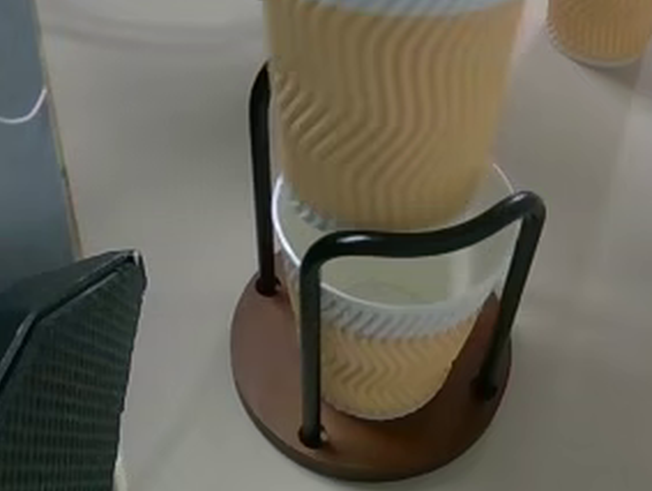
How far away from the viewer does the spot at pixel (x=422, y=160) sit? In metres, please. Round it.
About 0.23 m from the camera.
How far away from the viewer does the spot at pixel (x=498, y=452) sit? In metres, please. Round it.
About 0.33 m from the camera.
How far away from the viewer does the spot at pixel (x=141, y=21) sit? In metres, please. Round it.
About 0.45 m from the camera.
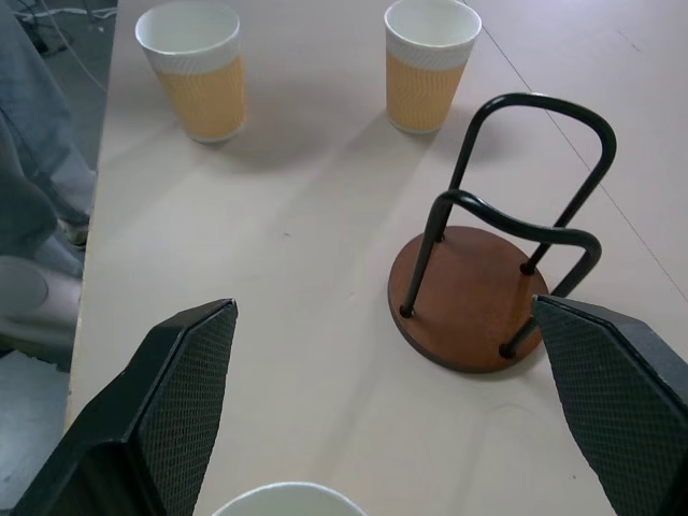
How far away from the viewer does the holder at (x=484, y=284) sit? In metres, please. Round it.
About 0.28 m from the camera.
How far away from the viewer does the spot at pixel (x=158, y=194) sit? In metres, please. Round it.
About 0.32 m from the camera.
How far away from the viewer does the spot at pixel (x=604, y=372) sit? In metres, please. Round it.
About 0.08 m from the camera.
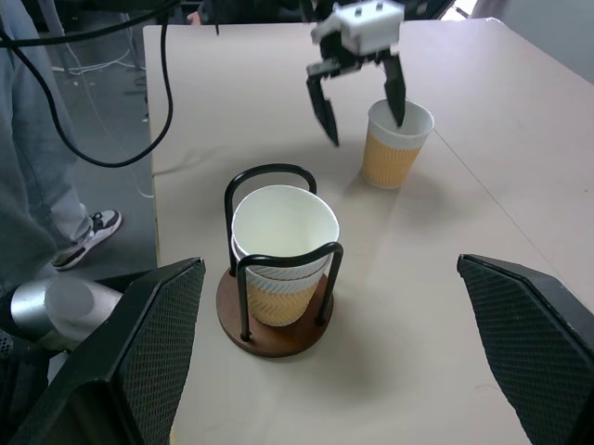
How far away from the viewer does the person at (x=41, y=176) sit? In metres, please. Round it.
About 0.79 m from the camera.
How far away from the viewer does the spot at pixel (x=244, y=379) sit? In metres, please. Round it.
About 0.29 m from the camera.
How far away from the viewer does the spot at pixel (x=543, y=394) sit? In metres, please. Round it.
About 0.07 m from the camera.
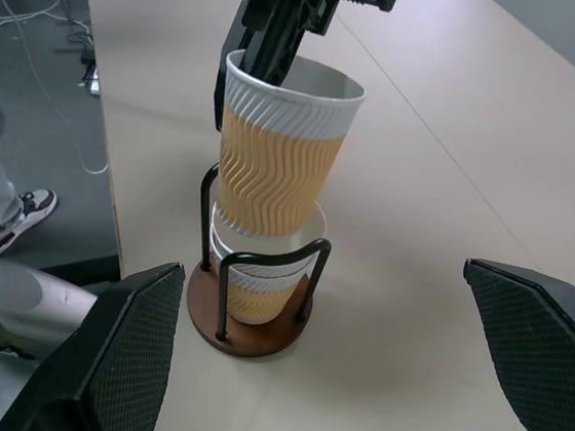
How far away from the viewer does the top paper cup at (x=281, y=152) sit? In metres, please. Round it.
About 0.19 m from the camera.
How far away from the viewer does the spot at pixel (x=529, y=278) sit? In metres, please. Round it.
About 0.08 m from the camera.
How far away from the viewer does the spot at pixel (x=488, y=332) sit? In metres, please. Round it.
About 0.09 m from the camera.
